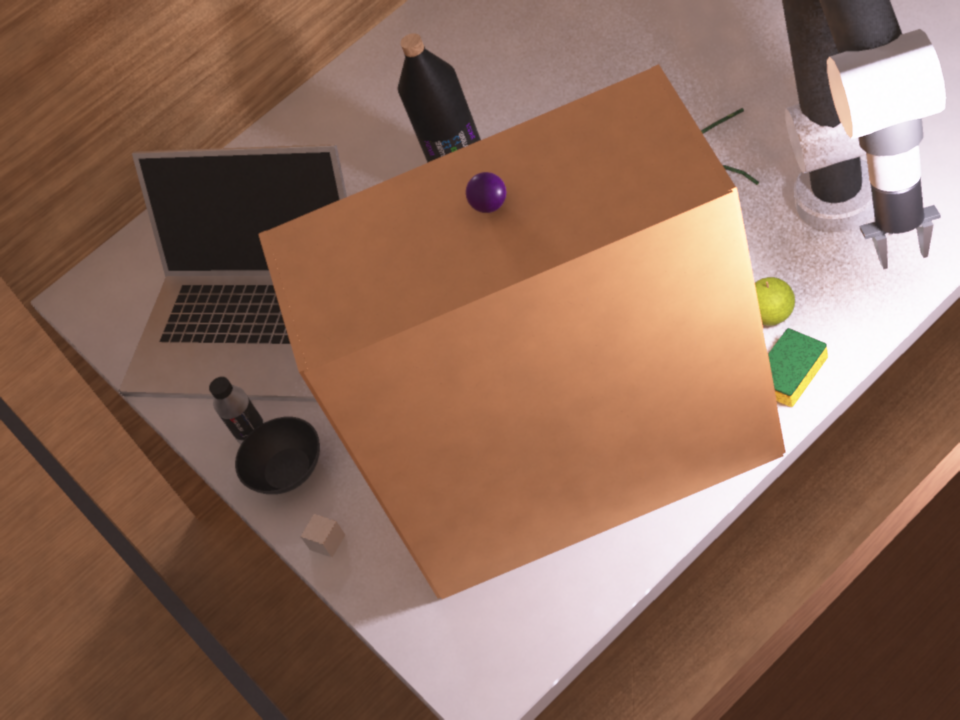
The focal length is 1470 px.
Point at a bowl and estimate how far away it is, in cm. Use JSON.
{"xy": [278, 455], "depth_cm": 207.5}
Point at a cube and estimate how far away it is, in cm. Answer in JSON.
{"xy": [323, 535], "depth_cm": 193.3}
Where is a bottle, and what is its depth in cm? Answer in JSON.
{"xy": [234, 408], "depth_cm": 204.0}
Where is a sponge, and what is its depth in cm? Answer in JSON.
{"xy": [795, 364], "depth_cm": 190.3}
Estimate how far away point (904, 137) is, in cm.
158.7
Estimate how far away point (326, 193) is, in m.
2.178
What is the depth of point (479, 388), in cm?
158.8
